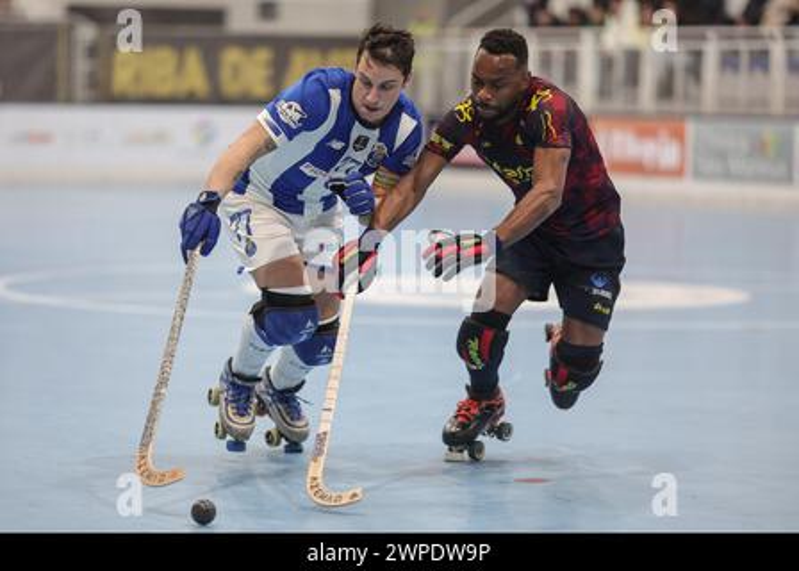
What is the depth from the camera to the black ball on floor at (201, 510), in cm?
541.8
